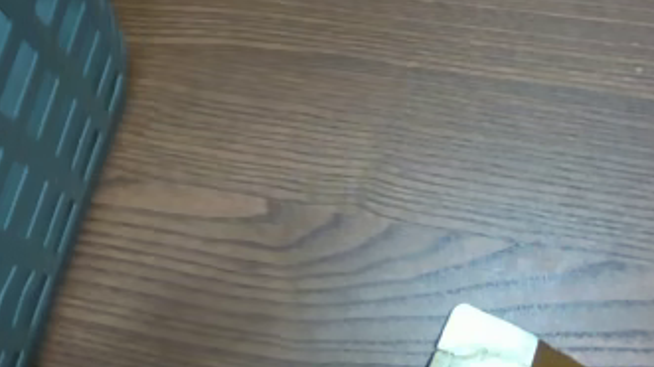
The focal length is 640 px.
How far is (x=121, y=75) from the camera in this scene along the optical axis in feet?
1.13

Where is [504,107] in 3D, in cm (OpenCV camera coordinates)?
(9.7, -4.1, 36.2)

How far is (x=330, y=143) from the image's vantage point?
357 millimetres

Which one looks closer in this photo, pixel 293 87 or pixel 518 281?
pixel 518 281

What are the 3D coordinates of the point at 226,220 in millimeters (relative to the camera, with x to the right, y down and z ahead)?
(-55, 20, 346)

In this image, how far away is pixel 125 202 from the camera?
1.146 ft

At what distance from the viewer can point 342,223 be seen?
13.59 inches

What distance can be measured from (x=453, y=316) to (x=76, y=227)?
20.0 cm

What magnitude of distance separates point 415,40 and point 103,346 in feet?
0.79

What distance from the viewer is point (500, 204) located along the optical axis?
347 millimetres

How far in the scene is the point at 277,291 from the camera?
1.101ft

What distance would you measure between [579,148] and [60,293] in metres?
0.29

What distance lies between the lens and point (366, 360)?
326mm

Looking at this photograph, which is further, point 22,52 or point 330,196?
point 330,196

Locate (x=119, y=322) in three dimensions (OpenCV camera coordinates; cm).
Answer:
(-11.0, 7.4, 33.1)

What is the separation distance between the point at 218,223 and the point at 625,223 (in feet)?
0.70

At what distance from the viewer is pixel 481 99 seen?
363 mm

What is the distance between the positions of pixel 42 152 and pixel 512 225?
0.23m

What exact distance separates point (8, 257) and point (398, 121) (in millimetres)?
210

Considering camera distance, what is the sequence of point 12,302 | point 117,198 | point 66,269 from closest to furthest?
point 12,302 < point 66,269 < point 117,198

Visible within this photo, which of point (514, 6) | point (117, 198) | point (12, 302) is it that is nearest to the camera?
point (12, 302)

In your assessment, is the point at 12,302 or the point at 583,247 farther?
the point at 583,247

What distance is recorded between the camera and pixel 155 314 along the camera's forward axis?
0.33 m
